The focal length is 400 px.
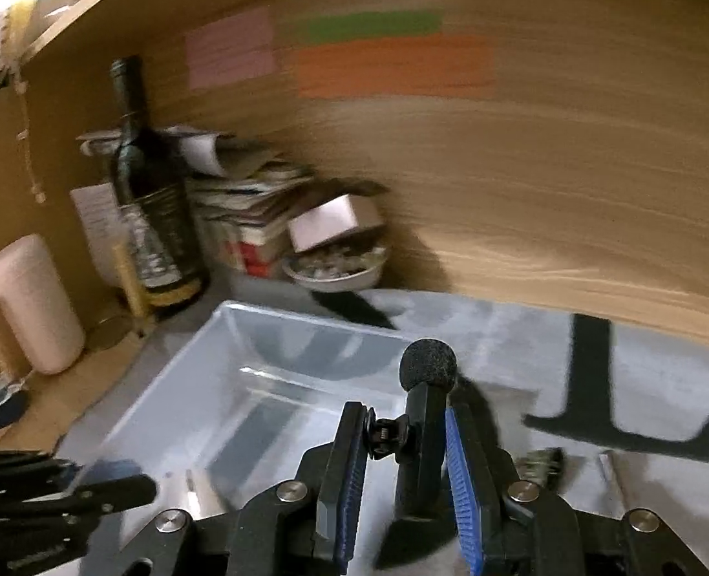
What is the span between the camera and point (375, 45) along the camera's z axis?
342 millimetres

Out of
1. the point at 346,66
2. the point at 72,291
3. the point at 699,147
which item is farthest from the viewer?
the point at 72,291

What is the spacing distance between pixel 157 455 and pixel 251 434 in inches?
2.93

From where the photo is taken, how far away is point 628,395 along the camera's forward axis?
25.6 centimetres

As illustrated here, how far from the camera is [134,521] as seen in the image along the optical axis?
21.1 cm

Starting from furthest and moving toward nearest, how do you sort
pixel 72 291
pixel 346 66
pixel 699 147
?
pixel 72 291, pixel 346 66, pixel 699 147

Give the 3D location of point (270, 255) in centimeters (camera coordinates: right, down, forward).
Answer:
(-8.7, -3.5, 40.7)

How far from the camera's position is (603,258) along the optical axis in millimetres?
340

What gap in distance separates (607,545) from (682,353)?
320mm

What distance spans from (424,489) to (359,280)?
0.292m

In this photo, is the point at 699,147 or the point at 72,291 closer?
the point at 699,147

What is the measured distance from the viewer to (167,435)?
9.24 inches

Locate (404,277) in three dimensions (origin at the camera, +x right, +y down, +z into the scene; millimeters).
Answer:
(57, -12, 458)

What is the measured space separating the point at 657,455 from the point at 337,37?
18.45 inches

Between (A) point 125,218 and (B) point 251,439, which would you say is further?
(A) point 125,218

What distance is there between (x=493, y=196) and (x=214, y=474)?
1.129ft

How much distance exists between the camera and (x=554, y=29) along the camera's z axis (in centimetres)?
26.0

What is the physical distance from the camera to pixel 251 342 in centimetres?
29.9

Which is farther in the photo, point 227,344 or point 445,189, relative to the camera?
point 445,189

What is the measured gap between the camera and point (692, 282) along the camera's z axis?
0.969 ft

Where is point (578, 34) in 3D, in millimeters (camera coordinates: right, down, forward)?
(181, -224, 251)

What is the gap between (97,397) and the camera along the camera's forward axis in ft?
1.098
